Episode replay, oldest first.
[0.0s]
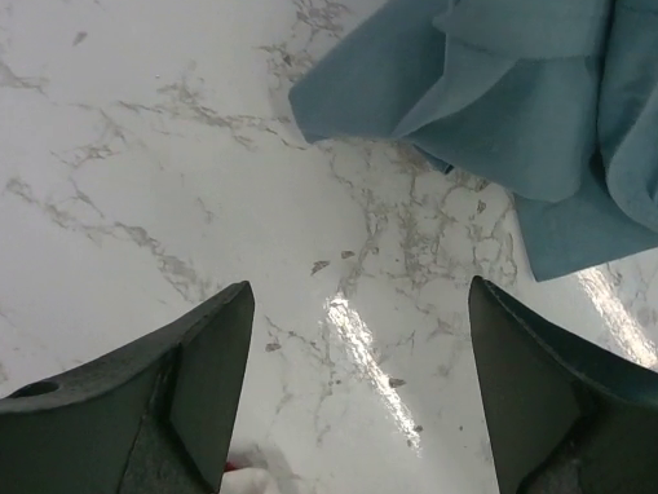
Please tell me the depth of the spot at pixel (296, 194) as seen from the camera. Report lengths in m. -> 0.338
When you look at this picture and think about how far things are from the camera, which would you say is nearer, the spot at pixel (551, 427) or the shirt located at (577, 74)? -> spot at pixel (551, 427)
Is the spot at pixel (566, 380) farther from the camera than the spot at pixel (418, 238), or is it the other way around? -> spot at pixel (418, 238)
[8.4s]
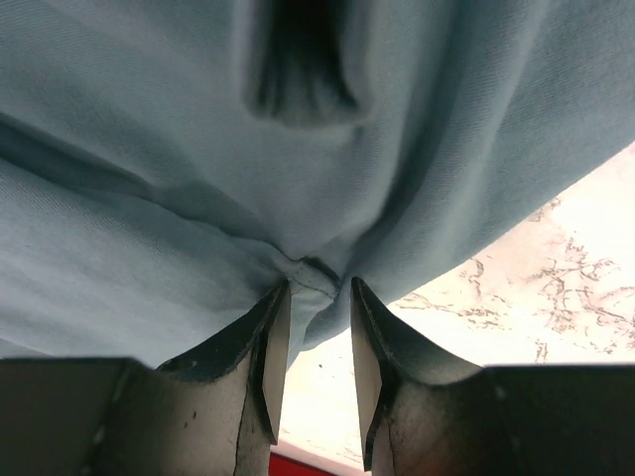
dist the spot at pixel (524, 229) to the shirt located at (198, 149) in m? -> 0.116
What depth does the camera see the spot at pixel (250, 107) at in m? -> 0.112
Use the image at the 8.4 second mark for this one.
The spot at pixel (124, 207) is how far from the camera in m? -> 0.131
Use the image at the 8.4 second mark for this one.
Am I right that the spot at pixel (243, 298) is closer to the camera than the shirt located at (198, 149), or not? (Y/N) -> N
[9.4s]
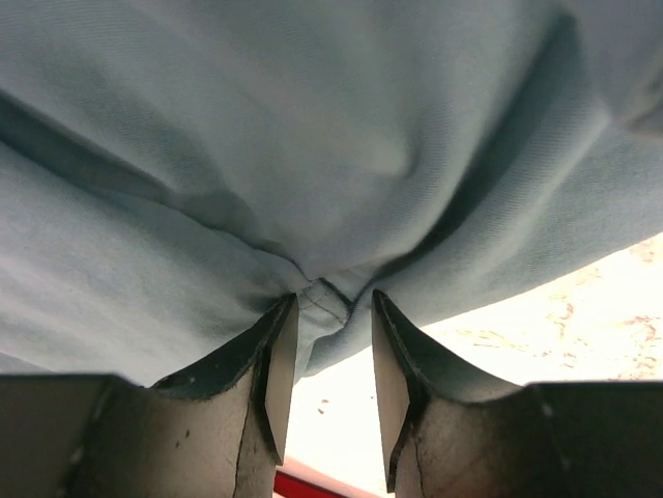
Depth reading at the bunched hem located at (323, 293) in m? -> 0.155
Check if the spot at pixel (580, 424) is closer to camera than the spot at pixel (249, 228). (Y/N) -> Y
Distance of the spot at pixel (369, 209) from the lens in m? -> 0.131
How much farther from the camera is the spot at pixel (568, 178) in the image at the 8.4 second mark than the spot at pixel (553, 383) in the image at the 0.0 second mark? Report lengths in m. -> 0.028
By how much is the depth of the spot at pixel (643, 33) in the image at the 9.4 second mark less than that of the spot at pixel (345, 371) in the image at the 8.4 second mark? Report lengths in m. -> 0.130
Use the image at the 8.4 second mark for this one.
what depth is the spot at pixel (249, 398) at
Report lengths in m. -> 0.065
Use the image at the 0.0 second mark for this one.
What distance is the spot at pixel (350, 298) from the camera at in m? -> 0.335
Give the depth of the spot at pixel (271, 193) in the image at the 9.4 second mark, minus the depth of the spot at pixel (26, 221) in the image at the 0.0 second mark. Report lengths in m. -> -0.232
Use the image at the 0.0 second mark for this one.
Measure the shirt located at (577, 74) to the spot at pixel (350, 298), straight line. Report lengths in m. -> 0.187
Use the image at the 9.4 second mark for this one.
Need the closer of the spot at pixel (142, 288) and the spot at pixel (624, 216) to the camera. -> spot at pixel (624, 216)
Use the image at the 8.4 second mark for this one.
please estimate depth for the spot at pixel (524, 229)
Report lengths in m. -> 0.139
